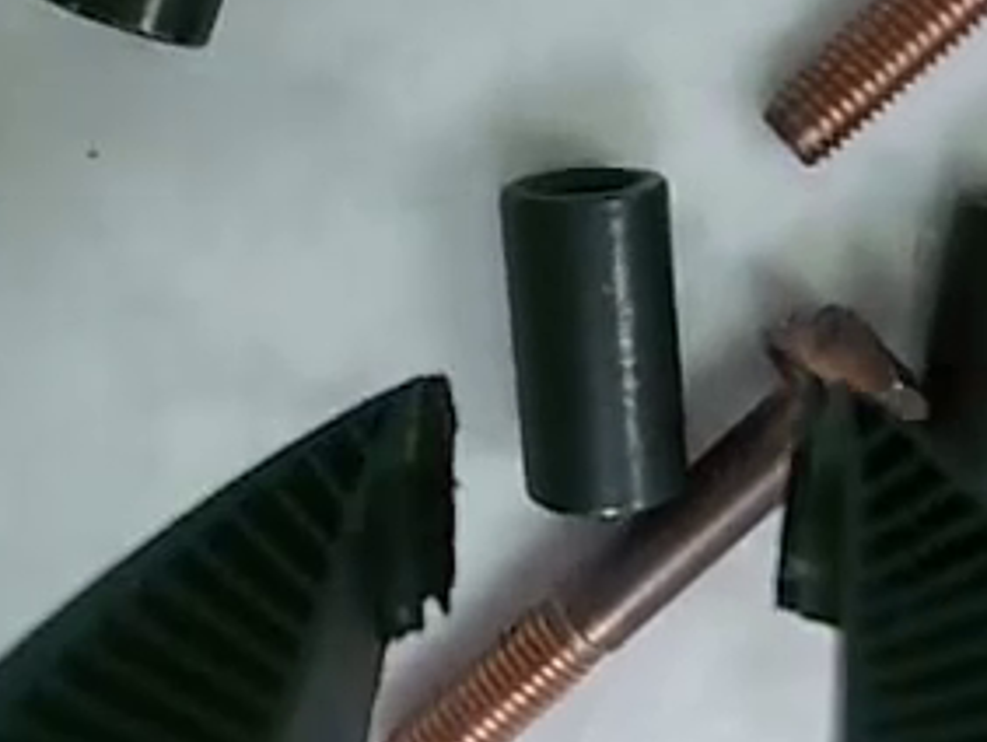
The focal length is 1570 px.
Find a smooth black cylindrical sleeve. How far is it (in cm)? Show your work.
Position in the image: (586, 229)
Edges: (581, 168), (609, 517)
Span in the image = √((609 - 581)² + (517 - 168)²) = 350 px
Physical span ≈ 3.7 cm
Depth = focal length × physical span / span in the image = 1570 × 3.7 / 350 = 16.6 cm
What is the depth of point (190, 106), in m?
0.171
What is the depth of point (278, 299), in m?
0.176
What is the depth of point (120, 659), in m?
0.099
